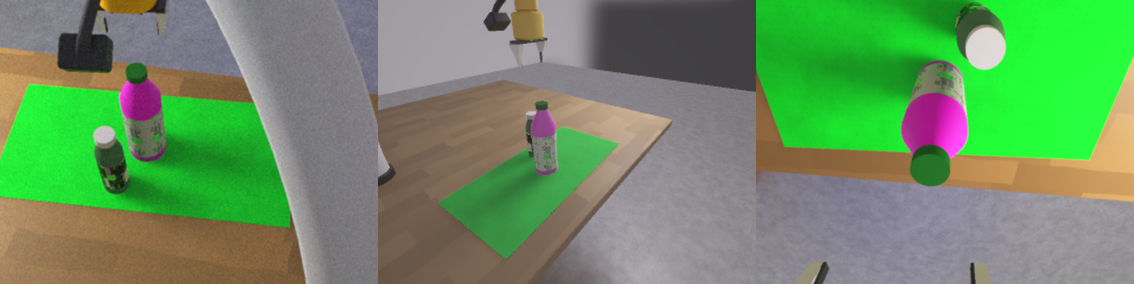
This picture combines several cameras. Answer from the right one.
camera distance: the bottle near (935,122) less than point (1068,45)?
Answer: Yes
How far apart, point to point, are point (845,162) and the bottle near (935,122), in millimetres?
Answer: 271 millimetres or so.
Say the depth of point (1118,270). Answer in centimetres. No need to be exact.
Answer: Somewhere near 182 centimetres.
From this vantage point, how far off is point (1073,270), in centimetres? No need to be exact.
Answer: Maybe 183 centimetres.
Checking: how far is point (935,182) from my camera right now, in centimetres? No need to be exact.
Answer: It's about 20 centimetres away.
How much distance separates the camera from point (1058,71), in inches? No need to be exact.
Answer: It's roughly 14 inches from the lens.
